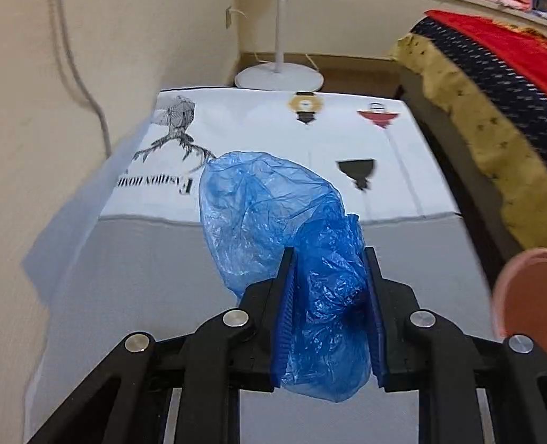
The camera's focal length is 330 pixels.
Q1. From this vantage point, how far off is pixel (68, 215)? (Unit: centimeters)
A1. Approximately 33.9 cm

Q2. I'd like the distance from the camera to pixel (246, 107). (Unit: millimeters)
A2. Approximately 562 mm

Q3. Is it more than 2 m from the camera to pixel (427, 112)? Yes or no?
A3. No

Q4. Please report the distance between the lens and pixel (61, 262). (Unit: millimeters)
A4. Approximately 321 mm

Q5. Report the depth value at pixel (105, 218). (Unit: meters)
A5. Approximately 0.396 m

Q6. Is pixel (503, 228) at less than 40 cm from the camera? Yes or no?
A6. No

